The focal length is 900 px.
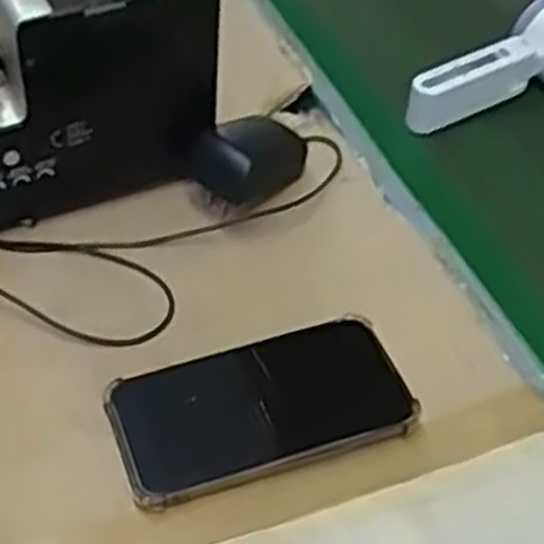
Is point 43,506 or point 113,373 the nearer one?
point 43,506

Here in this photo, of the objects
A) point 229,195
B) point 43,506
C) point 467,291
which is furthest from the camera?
point 229,195

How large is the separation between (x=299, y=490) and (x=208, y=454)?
5.2cm

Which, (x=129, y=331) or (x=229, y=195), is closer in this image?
(x=129, y=331)

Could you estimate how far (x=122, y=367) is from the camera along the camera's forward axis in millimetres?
517

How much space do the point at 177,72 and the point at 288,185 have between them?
115mm

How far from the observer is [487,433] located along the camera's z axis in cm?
50.4

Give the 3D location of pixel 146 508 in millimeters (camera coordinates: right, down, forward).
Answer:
(-66, 123, 459)

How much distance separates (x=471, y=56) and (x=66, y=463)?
42.8 cm

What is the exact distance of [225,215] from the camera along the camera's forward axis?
0.609 meters

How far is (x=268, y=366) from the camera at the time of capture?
521 millimetres

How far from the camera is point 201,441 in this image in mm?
481

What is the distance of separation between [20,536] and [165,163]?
27.3 cm

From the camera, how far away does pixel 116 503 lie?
1.512 feet

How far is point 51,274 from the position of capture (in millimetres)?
562

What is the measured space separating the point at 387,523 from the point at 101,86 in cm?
30.6

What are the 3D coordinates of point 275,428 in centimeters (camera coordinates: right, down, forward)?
(0.1, 8.6, 49.1)

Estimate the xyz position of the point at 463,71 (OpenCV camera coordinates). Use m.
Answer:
(0.138, -0.147, 0.692)

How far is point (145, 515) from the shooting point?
458 mm

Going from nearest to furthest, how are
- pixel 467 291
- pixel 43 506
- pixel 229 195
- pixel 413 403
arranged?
pixel 43 506 < pixel 413 403 < pixel 467 291 < pixel 229 195

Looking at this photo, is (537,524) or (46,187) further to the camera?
(46,187)

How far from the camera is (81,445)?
0.481m

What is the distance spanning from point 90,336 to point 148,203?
12.1 cm
